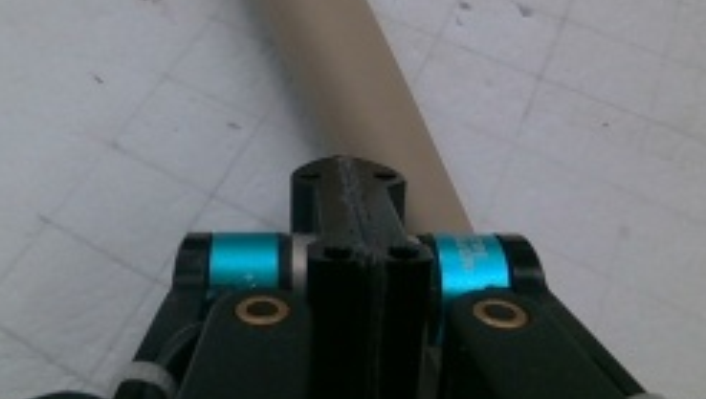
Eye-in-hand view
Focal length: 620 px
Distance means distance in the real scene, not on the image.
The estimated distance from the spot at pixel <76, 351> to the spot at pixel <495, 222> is 7.5 centimeters.
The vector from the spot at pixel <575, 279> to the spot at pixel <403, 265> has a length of 5.3 centimeters.
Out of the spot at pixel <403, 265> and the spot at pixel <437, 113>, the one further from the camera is the spot at pixel <437, 113>.
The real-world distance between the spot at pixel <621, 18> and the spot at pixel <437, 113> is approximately 5.4 centimeters.
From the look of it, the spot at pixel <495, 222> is 11.7 centimeters from the camera.
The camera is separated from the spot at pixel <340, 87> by 10.0 centimeters.
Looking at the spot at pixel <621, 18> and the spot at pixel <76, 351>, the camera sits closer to the spot at pixel <76, 351>.
